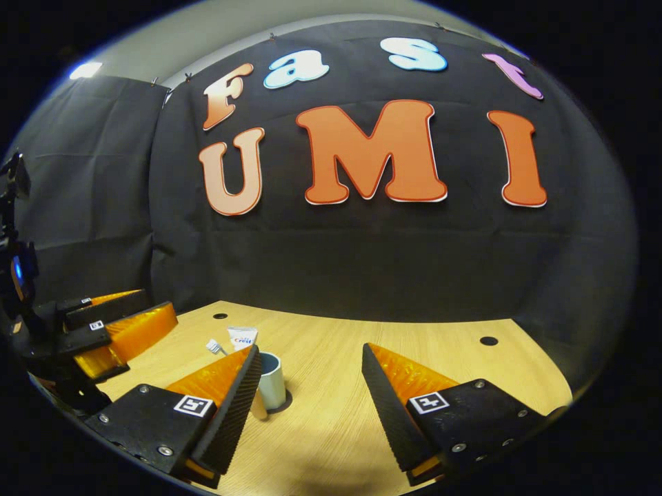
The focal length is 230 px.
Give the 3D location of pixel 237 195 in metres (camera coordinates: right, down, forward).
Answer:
(-0.251, -0.164, 0.549)

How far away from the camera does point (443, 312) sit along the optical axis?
50.0cm

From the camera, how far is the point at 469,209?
0.40 m

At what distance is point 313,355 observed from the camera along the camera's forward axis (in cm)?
36.3

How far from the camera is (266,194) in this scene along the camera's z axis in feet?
1.78

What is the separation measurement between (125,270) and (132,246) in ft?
0.30

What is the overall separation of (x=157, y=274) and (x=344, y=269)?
1.820 ft

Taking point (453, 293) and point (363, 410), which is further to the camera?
point (453, 293)

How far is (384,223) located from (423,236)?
3.71 inches

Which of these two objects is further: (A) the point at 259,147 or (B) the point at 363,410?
(A) the point at 259,147

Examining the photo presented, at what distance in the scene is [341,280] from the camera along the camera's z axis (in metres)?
0.56

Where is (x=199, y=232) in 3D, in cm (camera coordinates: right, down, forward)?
(-37.4, -5.4, 55.1)

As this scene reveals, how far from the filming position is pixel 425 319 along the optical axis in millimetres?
521

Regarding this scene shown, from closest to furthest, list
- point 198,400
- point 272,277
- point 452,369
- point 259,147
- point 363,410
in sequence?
point 198,400, point 363,410, point 452,369, point 259,147, point 272,277

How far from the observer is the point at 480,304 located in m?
0.46

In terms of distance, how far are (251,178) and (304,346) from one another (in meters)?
0.48

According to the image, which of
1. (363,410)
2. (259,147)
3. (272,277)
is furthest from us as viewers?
(272,277)

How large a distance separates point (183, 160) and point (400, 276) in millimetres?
692

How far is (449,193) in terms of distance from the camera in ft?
1.34

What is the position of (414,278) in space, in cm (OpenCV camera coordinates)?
(20.4, 8.2, 50.2)

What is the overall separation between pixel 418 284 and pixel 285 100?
0.62 meters

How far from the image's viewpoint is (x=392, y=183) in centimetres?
43.8

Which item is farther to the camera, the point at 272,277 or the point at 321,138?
the point at 272,277
